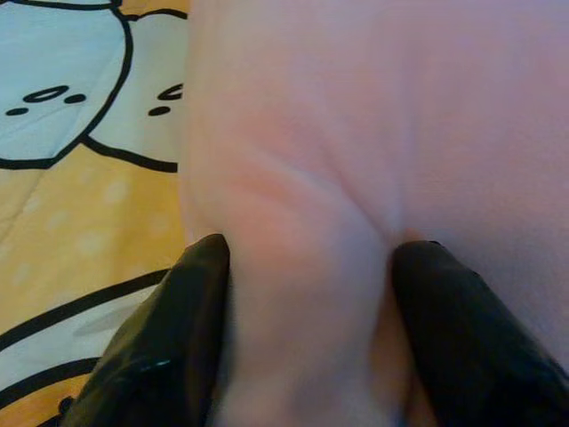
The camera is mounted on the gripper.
Input: Compute the norm of the vector from the spot at pixel (17, 410) to the spot at pixel (315, 47). Use mm.
Output: 160 millimeters
Input: Estimate the distance from the camera to the spot at pixel (274, 332). Use mm.
Output: 77 millimeters
Input: Can you tell me which is farther away, the spot at pixel (378, 306) or the spot at pixel (17, 410)?
Output: the spot at pixel (17, 410)
Input: How far off is the spot at pixel (315, 47) from whoever took this picture (mm)?
Output: 93 millimeters
Input: depth from camera for the spot at pixel (189, 255)
Use mm.
Output: 79 millimeters
Input: How far off is the spot at pixel (189, 255) from the spot at pixel (292, 225) (mm)?
Output: 23 millimeters
Input: Kindly provide the distance between the spot at pixel (378, 306) and the spot at pixel (476, 234). Use mm.
Output: 33 millimeters
Input: Would you say the spot at pixel (292, 225) sits under 170 millimeters away from the camera? Return a boolean.
Output: true
